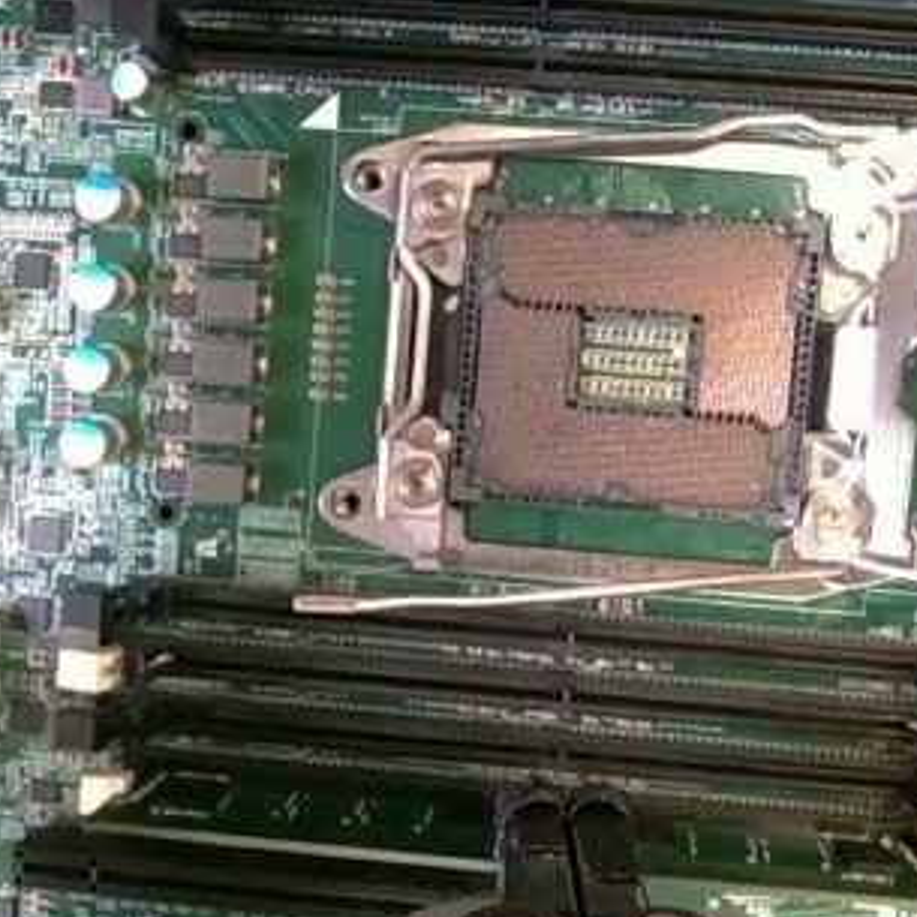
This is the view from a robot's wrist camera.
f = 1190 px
from the camera's view, the ram at (275, 801) is, relative to the CPU socket at (599, 362), on the left.
The vertical direction in the picture that takes the CPU socket at (599, 362) to the ram at (275, 801) is down.
